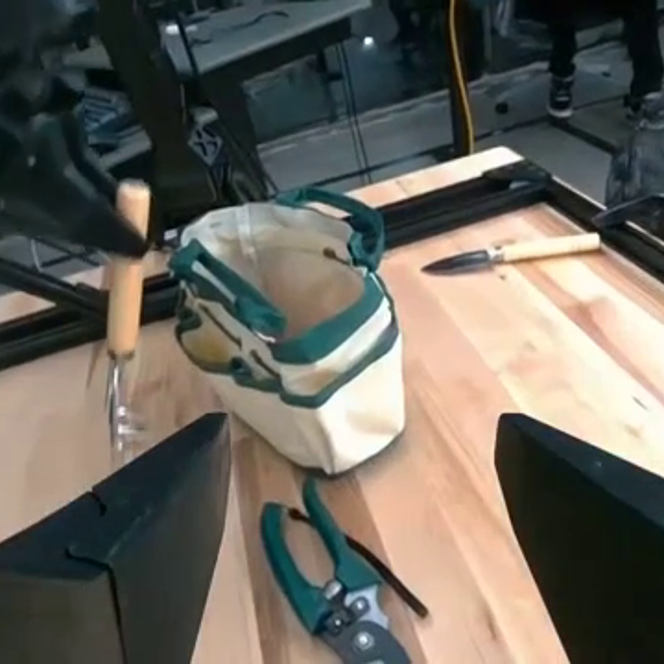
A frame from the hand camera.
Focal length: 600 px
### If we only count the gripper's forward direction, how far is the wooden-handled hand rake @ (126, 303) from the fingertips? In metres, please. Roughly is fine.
0.21 m

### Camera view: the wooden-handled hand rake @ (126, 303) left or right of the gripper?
Left

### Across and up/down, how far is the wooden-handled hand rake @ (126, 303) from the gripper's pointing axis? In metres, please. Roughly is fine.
Left by 0.11 m and down by 0.04 m

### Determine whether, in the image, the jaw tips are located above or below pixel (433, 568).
Above

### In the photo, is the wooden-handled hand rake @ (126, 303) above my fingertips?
Yes

